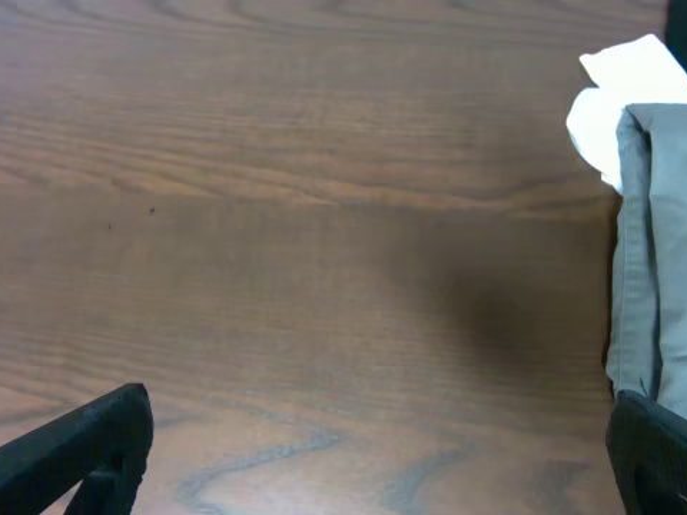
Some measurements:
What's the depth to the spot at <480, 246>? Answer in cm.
35.8 centimetres

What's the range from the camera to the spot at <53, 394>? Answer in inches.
14.0 inches

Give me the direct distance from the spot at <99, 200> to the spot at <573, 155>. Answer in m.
0.414 metres

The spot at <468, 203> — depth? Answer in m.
0.376 metres

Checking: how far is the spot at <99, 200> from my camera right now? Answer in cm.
42.3 centimetres

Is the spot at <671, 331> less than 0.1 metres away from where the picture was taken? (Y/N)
N

